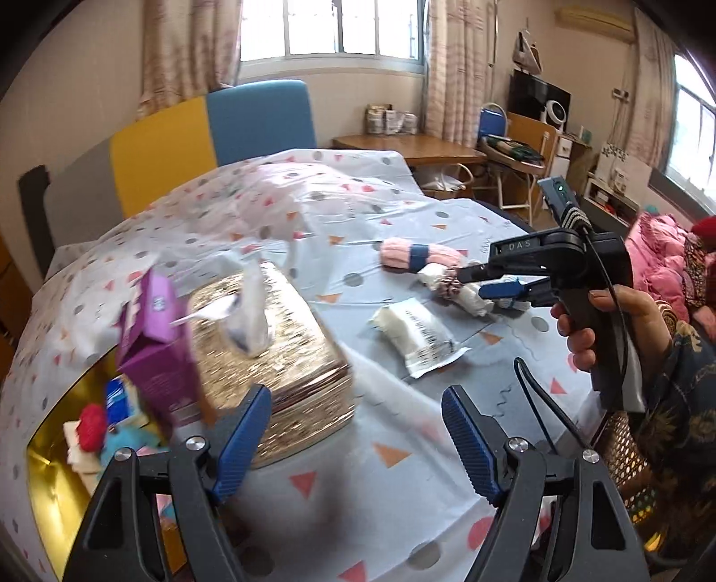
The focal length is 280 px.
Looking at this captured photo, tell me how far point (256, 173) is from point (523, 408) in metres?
0.79

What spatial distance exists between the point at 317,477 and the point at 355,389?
0.327ft

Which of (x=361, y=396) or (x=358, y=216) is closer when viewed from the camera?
(x=361, y=396)

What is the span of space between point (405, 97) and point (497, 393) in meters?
1.57

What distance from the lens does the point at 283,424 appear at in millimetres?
189

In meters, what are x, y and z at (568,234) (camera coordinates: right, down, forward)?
(0.157, -0.058, 0.152)

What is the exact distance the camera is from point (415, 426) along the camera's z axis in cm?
24.7

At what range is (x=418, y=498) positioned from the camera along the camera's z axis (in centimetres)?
20.0

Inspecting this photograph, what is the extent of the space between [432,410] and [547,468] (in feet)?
0.60

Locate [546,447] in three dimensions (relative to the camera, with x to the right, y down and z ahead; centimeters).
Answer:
(20.6, 14.4, 21.7)

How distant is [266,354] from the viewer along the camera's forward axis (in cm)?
19.5

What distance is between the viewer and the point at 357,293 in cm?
39.7

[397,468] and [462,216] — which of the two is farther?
[462,216]

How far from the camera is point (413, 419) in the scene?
9.69 inches

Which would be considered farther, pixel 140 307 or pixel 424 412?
pixel 424 412

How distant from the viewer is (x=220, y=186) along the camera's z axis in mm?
684

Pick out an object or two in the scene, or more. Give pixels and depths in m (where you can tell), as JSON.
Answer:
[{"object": "purple carton", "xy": [155, 345], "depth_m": 0.182}, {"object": "gold tray", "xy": [49, 470]}, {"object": "gold tissue box", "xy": [273, 354], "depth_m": 0.196}]

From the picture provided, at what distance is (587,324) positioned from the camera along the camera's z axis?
15.8 cm
